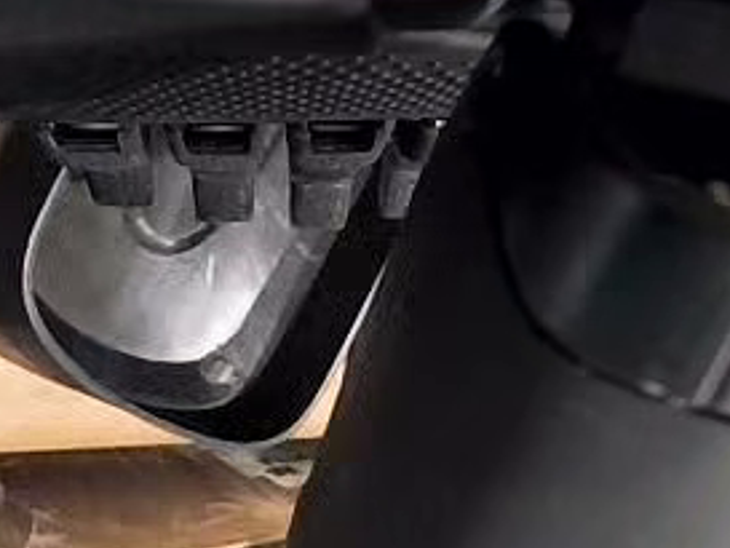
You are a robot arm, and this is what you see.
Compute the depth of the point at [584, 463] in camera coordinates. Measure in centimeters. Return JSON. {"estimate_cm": 5.5}
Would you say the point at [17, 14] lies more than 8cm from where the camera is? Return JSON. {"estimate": false}
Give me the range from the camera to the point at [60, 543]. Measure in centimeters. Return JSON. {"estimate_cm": 23.9}
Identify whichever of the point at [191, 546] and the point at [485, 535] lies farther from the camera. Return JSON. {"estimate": "point at [191, 546]"}
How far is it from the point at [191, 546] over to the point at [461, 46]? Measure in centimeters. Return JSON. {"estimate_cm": 22.9}
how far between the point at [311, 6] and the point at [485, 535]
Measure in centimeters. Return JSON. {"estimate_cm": 4.0}
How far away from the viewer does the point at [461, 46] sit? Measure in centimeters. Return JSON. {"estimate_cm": 7.1}
